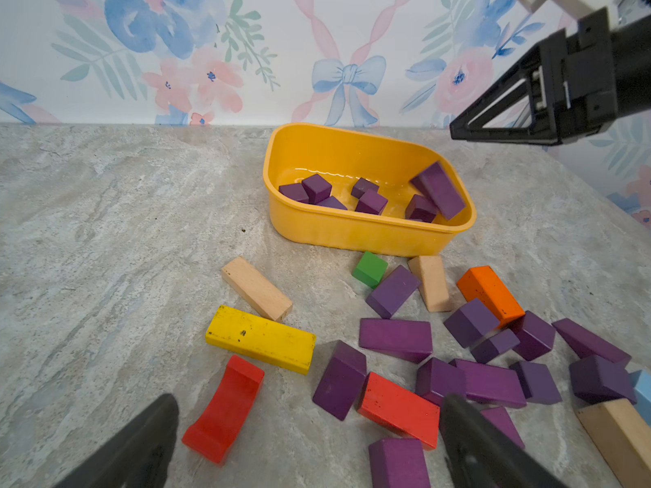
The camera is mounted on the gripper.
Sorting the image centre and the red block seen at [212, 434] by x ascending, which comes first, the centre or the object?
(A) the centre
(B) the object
(B) the object
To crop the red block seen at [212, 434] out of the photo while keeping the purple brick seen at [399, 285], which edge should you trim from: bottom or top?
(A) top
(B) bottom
(B) bottom
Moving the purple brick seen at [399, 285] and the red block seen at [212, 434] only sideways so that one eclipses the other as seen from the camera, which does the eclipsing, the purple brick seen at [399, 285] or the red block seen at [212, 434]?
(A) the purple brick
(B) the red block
(B) the red block
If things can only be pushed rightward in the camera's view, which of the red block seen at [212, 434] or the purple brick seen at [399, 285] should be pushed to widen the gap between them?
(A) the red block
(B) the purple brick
(B) the purple brick
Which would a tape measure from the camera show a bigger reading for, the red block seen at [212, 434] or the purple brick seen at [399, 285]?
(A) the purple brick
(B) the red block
(A) the purple brick
